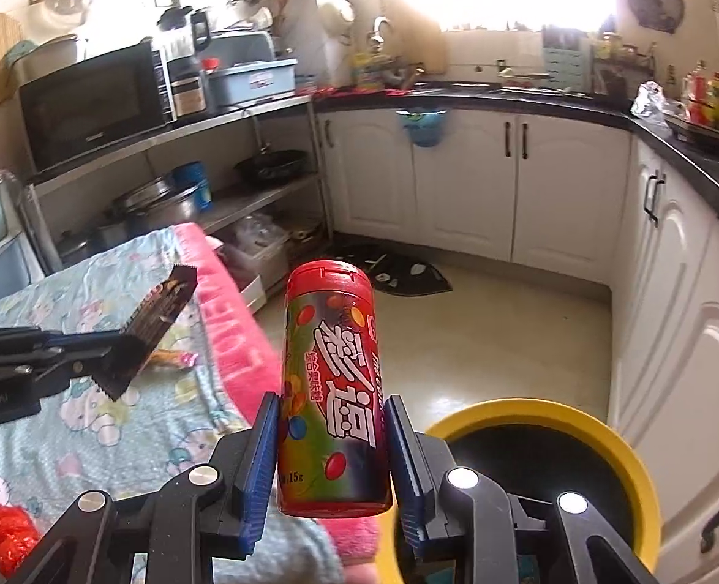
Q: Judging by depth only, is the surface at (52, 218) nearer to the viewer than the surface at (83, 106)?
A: No.
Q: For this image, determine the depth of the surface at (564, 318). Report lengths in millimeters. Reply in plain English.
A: Roughly 1251 mm.
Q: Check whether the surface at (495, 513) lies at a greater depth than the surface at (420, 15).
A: No.
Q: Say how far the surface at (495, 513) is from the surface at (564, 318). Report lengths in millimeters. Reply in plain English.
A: Around 1397 mm, point to point.
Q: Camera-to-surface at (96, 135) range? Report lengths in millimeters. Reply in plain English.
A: Close to 745 mm.
